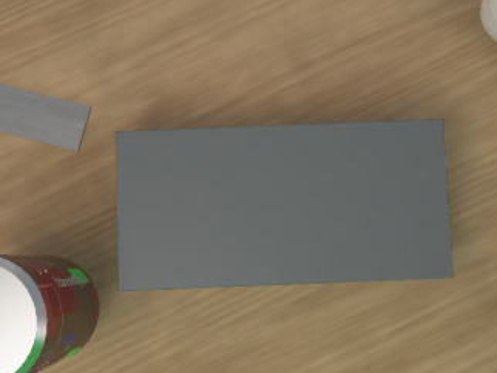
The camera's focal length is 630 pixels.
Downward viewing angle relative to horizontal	83 degrees
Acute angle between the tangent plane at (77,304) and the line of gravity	0 degrees
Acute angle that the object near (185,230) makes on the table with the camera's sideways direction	2 degrees
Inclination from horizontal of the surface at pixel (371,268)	0 degrees
